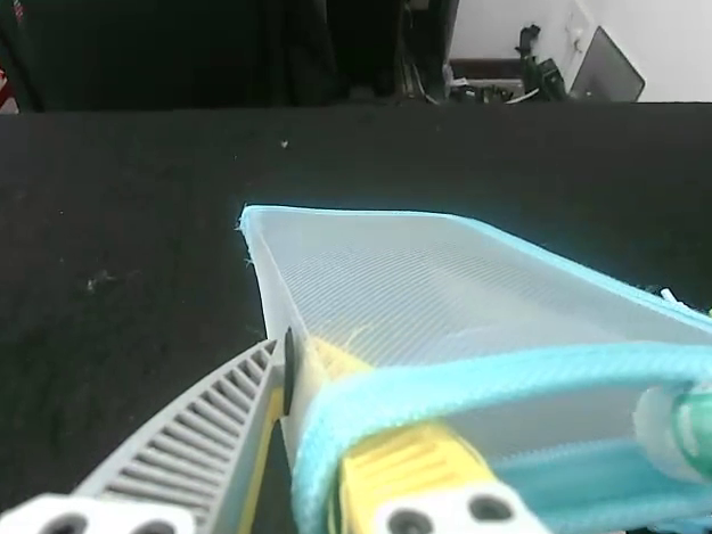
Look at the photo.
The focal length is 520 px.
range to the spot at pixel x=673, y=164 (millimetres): 442
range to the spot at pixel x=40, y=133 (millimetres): 471
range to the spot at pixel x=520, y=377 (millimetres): 106
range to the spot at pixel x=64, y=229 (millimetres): 395
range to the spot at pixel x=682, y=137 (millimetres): 467
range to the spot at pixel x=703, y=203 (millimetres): 413
